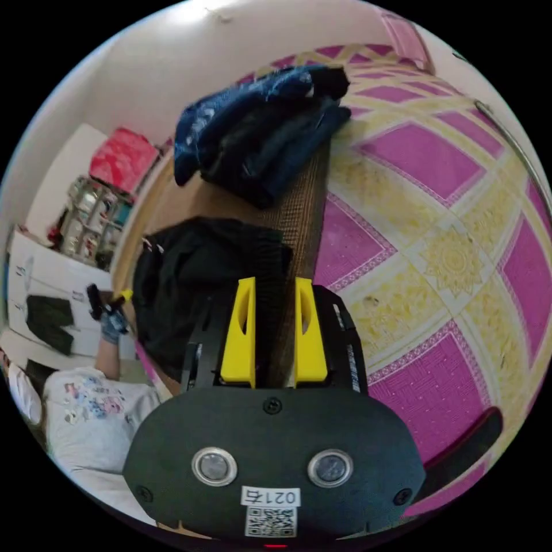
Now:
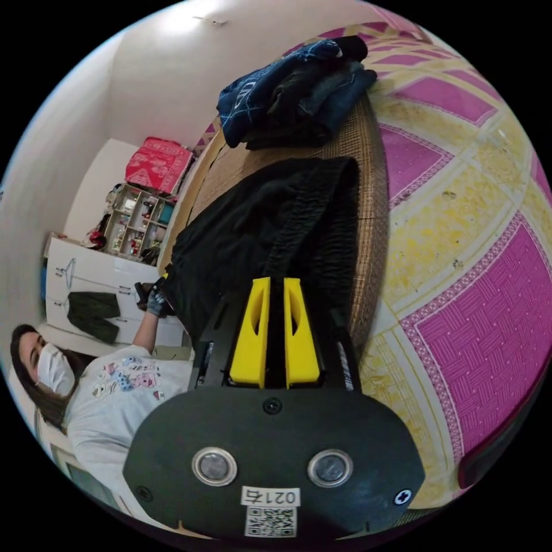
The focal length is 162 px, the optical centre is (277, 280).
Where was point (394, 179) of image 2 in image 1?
[320, 275]
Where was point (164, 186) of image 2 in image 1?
[125, 184]
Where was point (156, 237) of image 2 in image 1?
[111, 239]
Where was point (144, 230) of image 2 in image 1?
[100, 231]
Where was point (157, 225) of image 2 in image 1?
[113, 226]
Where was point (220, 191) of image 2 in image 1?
[171, 219]
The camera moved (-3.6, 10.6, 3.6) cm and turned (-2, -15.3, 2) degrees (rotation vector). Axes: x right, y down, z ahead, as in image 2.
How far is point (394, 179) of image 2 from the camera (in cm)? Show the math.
In image 1: (320, 275)
Lens distortion: too large to triangulate
Depth ≈ 14.1 cm
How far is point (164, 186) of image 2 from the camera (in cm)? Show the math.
In image 1: (125, 184)
Lens distortion: too large to triangulate
Depth ≈ 214.2 cm
